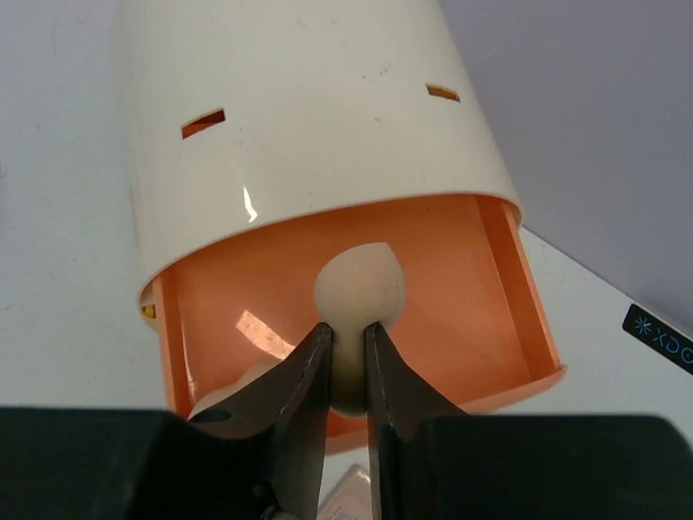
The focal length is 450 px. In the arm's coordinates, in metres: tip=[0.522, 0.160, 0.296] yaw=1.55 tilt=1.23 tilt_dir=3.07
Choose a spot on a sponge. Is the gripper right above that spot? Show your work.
Sponge: pixel (359, 287)
Spot straight below the gripper: (349, 333)
Error right in the image ≈ 0.002 m
Error up in the image ≈ 0.015 m
Image right, in the arm's axes = (cos(yaw), sin(yaw)) = (cos(1.55), sin(1.55)) = (0.021, 1.000)
Image up, in the arm's axes = (-sin(yaw), cos(yaw)) = (-1.000, 0.021)
Move = error right · image right + error up · image up = 0.002 · (0.021, 1.000) + 0.015 · (-1.000, 0.021) = (-0.015, 0.002) m
New position = tip + move = (0.522, 0.160) + (-0.015, 0.002) = (0.507, 0.162) m
Distance to move = √((-0.015)² + 0.002²) = 0.015 m
Lined up (within 0.02 m)? 0.015 < 0.02, so yes
